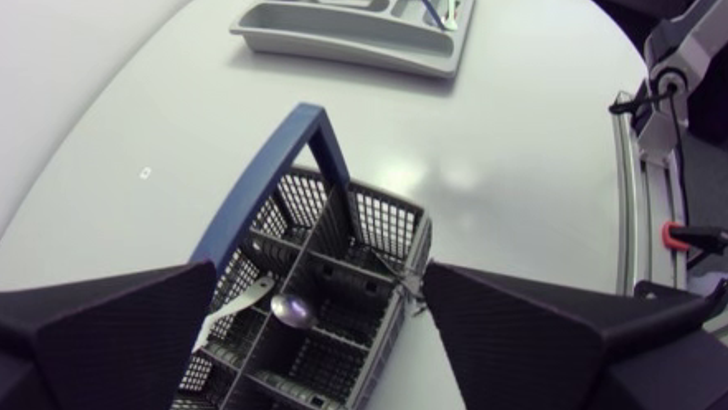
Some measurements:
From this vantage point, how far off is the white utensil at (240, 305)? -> That's 0.282 meters.
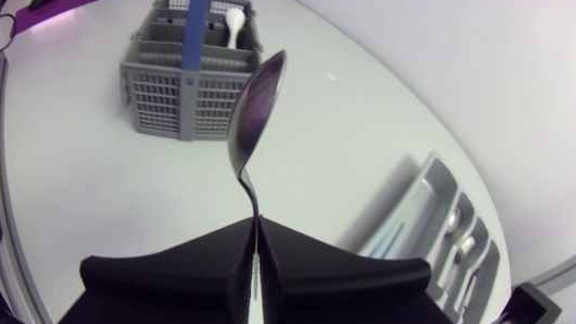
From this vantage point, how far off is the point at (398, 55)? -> That's 0.625 meters.
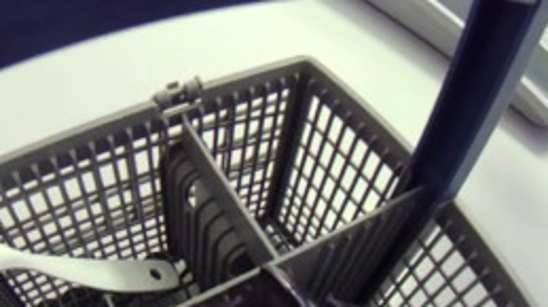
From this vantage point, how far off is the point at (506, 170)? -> That's 0.337 meters.
